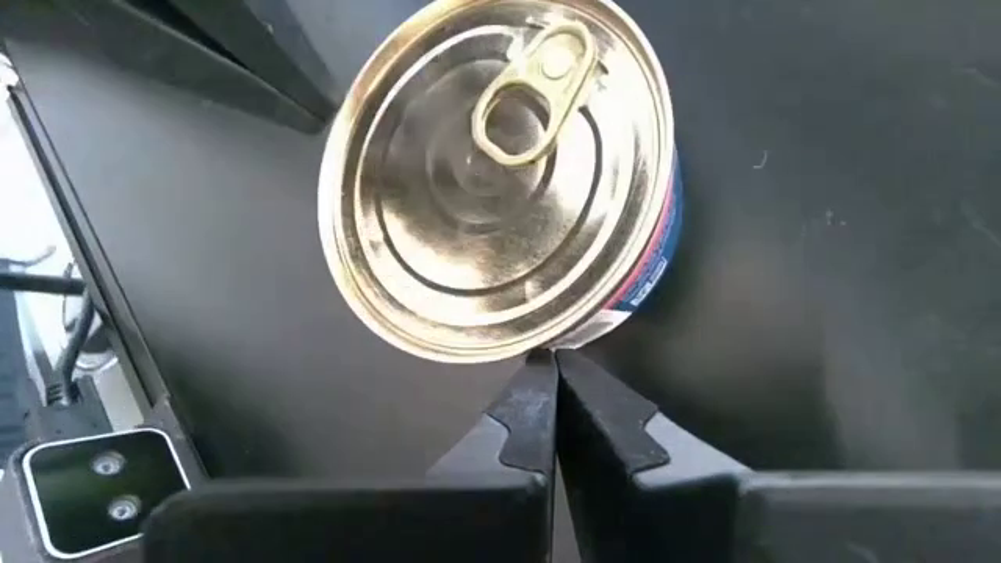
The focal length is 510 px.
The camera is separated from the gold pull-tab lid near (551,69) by 0.101m.
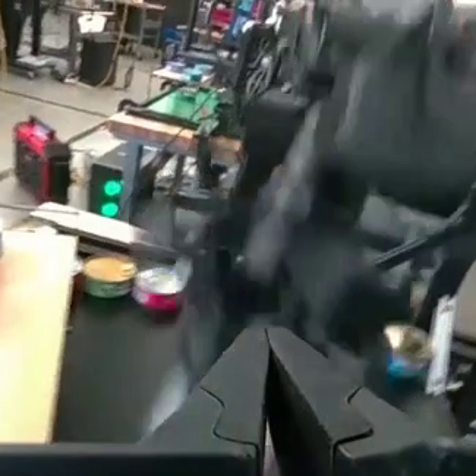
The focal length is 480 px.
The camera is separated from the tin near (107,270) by 0.783m.
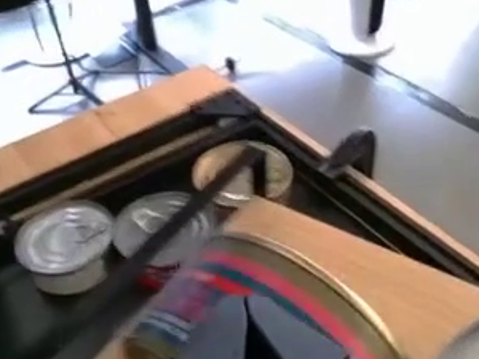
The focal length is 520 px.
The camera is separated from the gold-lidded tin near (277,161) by 0.471m.
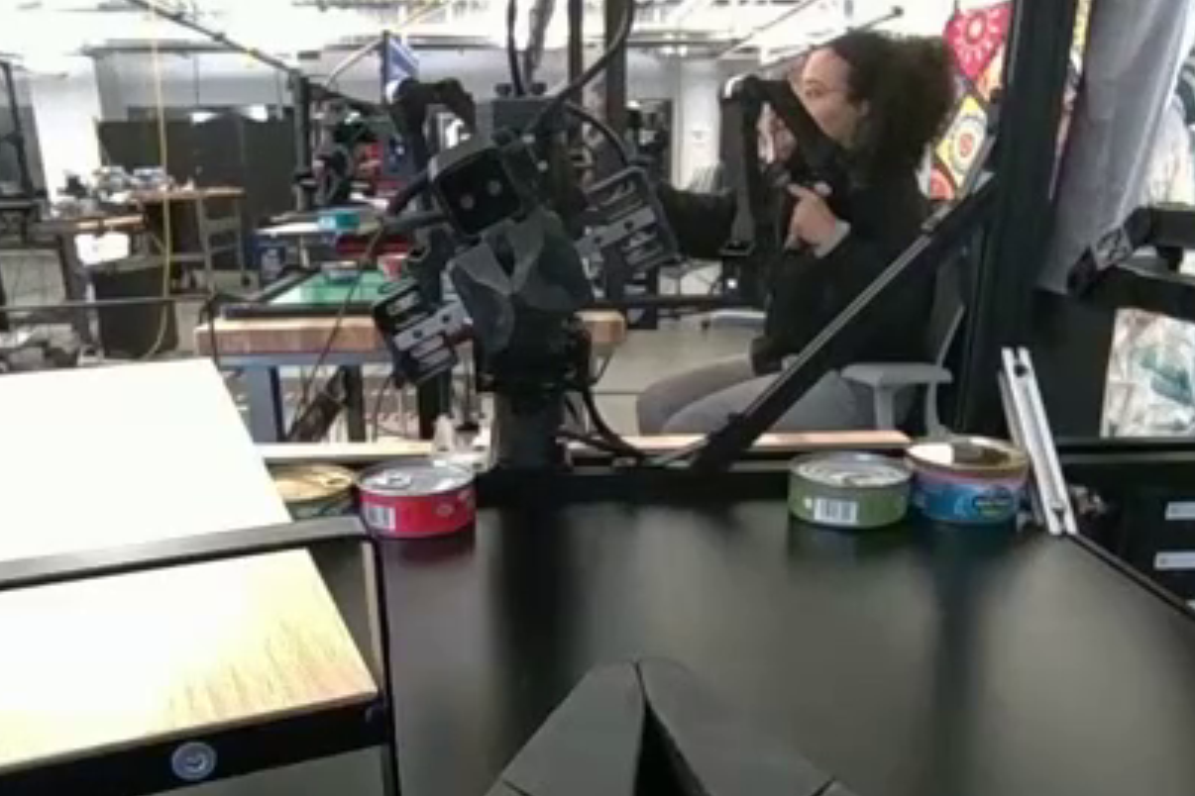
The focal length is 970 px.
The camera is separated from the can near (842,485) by 0.687m.
